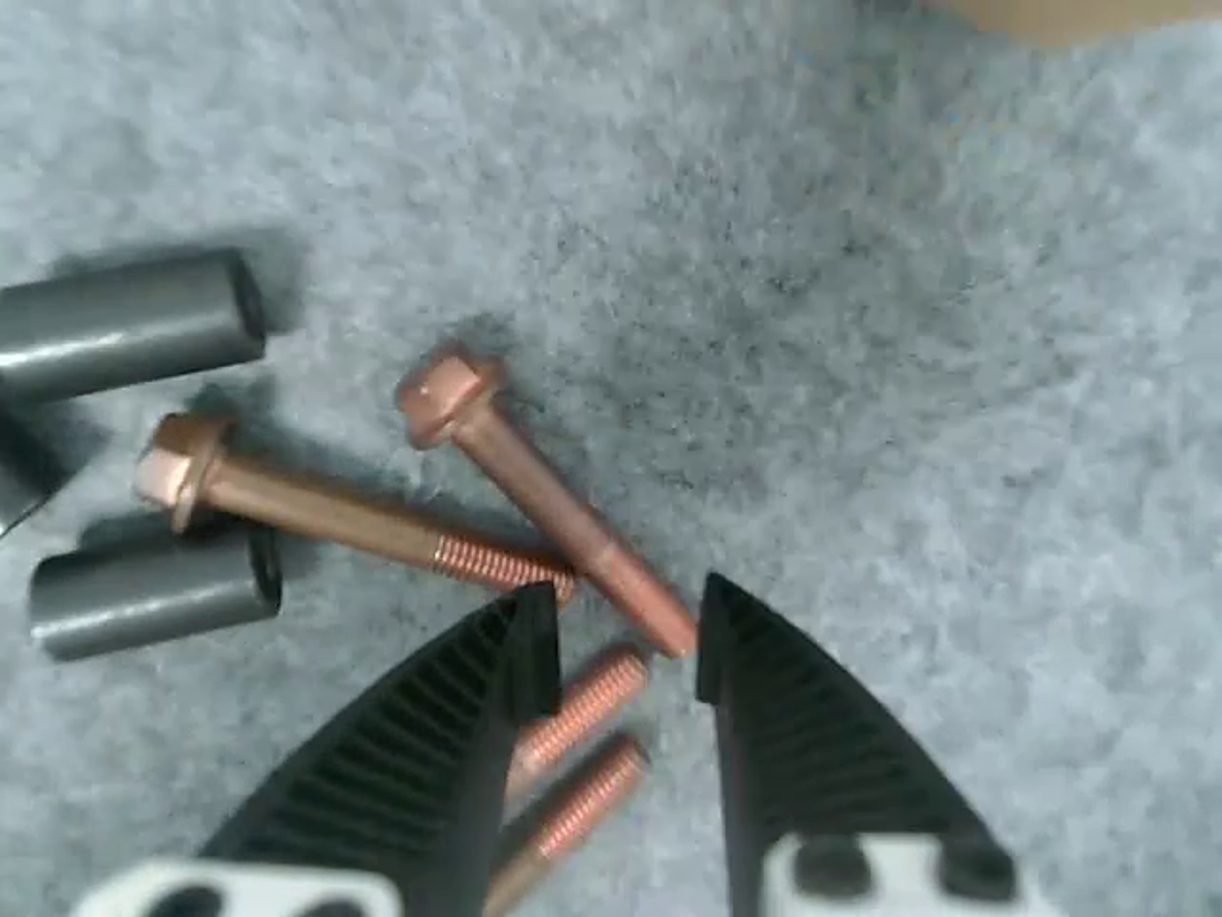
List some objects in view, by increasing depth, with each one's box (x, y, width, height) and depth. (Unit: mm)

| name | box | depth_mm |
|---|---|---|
| dark grey cylinder | [0, 250, 265, 153] | 126 |
| copper bolt | [136, 415, 439, 187] | 132 |
| dark grey cylinder | [31, 525, 250, 136] | 136 |
| copper bolt | [397, 346, 300, 309] | 139 |
| copper bolt | [506, 648, 143, 151] | 165 |
| copper bolt | [483, 736, 164, 181] | 172 |

